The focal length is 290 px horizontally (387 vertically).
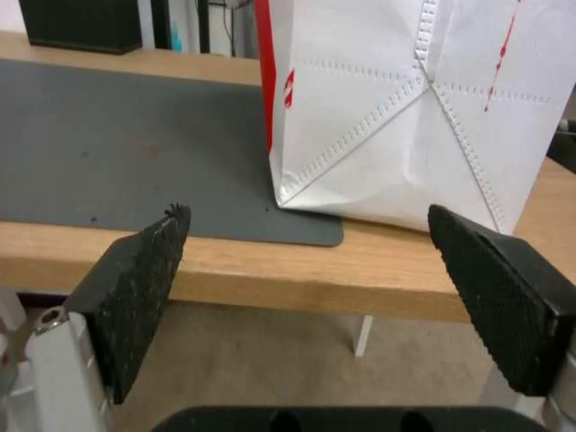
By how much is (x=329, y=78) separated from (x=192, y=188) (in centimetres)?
16.6

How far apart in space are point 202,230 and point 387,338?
4.228ft

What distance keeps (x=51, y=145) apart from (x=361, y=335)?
118.1 centimetres

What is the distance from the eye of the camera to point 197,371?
1.15 metres

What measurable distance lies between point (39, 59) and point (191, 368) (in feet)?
2.98

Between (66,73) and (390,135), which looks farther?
(66,73)

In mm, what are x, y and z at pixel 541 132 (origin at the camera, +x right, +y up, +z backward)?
(195, 47, -222)

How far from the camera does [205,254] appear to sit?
248mm

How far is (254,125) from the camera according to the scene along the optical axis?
436mm

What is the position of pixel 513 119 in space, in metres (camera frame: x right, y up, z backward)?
(0.171, 0.054, -0.221)

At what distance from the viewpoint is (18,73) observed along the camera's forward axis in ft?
1.66

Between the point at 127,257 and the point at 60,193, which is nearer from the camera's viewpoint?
the point at 127,257

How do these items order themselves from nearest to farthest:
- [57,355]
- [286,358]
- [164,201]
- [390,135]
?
1. [57,355]
2. [390,135]
3. [164,201]
4. [286,358]

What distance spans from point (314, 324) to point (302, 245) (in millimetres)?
1162

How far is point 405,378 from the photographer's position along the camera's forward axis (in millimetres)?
1229

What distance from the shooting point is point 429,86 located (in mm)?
220

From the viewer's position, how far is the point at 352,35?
0.714 feet

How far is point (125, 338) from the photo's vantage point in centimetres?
8.1

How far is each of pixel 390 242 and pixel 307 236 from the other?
8.3cm

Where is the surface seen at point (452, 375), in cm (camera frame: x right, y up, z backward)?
(71.5, -52.7, -126.1)

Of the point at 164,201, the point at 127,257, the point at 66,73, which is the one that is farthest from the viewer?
the point at 66,73

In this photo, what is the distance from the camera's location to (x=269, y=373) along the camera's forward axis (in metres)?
1.18

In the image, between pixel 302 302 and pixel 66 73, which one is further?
pixel 66 73
